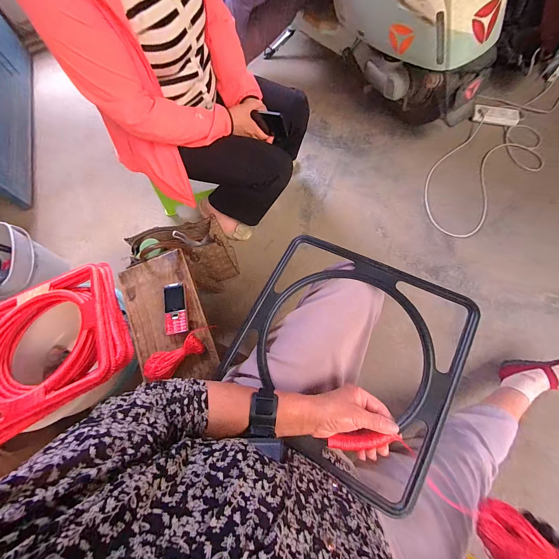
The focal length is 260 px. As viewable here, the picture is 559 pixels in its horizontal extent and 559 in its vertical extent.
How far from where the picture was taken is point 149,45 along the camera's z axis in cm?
55.5

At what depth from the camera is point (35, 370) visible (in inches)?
30.90

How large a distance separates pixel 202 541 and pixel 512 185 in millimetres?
1347

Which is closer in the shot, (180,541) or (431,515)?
(180,541)

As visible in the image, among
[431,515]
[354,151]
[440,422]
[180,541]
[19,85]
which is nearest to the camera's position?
[180,541]

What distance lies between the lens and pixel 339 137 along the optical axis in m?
1.20

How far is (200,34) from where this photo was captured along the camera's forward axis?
24.95 inches

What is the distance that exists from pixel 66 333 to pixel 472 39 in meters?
1.51

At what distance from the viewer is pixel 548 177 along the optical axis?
3.226 ft

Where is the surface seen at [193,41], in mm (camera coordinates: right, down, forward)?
(-202, -561, 624)

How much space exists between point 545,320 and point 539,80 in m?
1.05

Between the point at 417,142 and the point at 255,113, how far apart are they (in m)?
0.81

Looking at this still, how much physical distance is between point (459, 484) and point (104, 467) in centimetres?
57.4

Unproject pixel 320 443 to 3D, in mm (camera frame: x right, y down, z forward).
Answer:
(60, 237, 382)

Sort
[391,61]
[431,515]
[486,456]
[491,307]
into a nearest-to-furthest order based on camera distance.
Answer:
[431,515] → [486,456] → [491,307] → [391,61]

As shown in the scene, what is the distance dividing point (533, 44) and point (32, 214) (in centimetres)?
222.0

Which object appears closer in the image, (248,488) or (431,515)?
(248,488)

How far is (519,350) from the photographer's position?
2.727ft

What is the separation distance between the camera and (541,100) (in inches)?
46.97

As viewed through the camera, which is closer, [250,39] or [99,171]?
[250,39]

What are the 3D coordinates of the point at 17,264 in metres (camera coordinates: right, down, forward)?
(-0.825, -0.046, 0.833)

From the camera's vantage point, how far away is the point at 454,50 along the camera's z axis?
795mm

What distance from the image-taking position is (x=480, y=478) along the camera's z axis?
495 millimetres
